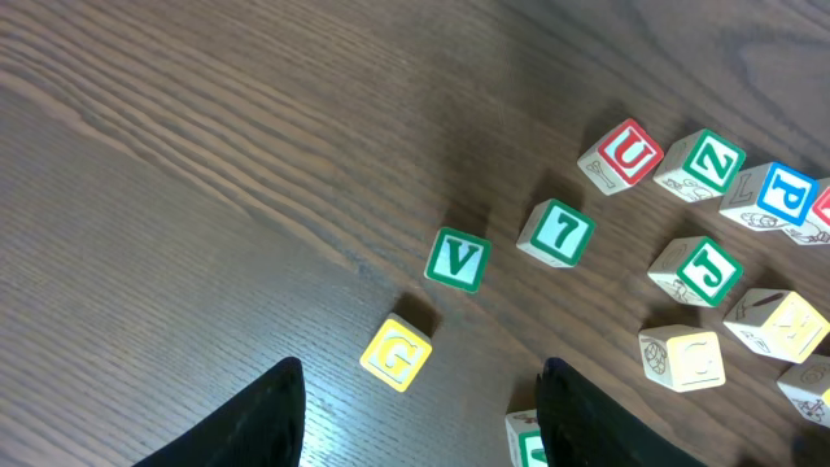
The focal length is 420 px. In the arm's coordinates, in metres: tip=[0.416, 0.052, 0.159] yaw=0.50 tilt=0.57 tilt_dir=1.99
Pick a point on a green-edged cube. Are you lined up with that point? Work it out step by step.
Green-edged cube: at (459, 254)
Spot straight below the gripper: (403, 322)
Gap right in the picture ≈ 0.030 m
Gap up in the picture ≈ 0.037 m
Picture right, in the arm's axes = (cos(yaw), sin(yaw)) = (cos(0.50), sin(0.50)) = (0.878, 0.479)
Picture up, in the arm's axes = (-sin(yaw), cos(yaw)) = (-0.479, 0.878)
Move = gap right × picture right + gap up × picture up = 0.030 × (0.878, 0.479) + 0.037 × (-0.479, 0.878) = (0.009, 0.047) m
Goal = tip + move = (0.416, 0.052) + (0.009, 0.047) = (0.425, 0.099) m
Length of the move = √(0.009² + 0.047²) = 0.048 m
Lined up (within 0.02 m)? 0.048 ≥ 0.02, so no
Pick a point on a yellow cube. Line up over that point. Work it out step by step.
Yellow cube: at (398, 350)
Spot straight below the gripper: (403, 322)
Gap right in the picture ≈ -0.003 m
Gap up in the picture ≈ -0.016 m
Picture right, in the arm's axes = (cos(yaw), sin(yaw)) = (cos(0.50), sin(0.50)) = (0.878, 0.479)
Picture up, in the arm's axes = (-sin(yaw), cos(yaw)) = (-0.479, 0.878)
Move = gap right × picture right + gap up × picture up = -0.003 × (0.878, 0.479) + (-0.016) × (-0.479, 0.878) = (0.005, -0.015) m
Goal = tip + move = (0.416, 0.052) + (0.005, -0.015) = (0.421, 0.037) m
Length of the move = √(0.005² + (-0.015)²) = 0.016 m
Already lined up (within 0.02 m)? 0.016 < 0.02, so yes
